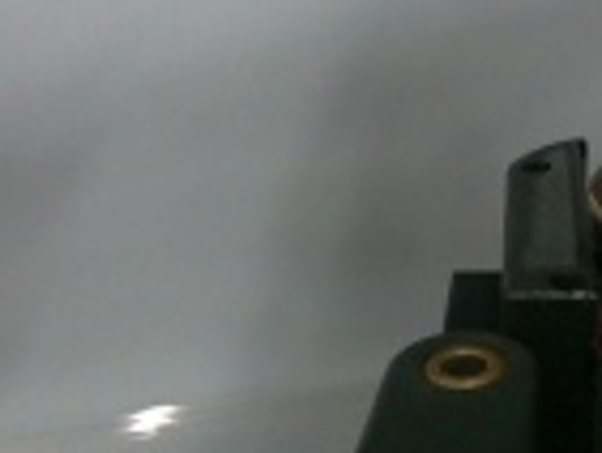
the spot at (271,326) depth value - 15.3 cm.
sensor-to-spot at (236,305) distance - 15.8 cm.
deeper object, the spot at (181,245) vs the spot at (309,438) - The spot at (181,245).
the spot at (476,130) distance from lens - 15.7 cm.
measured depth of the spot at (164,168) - 17.7 cm.
